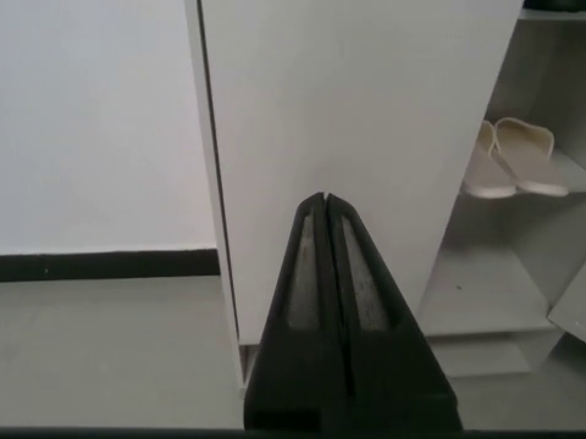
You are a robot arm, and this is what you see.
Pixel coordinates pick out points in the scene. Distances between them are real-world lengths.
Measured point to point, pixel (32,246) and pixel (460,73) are 31 inches apart.
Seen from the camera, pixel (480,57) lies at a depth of 12 inches.
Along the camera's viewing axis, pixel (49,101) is 23 inches out.
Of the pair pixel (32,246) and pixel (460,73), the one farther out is pixel (32,246).
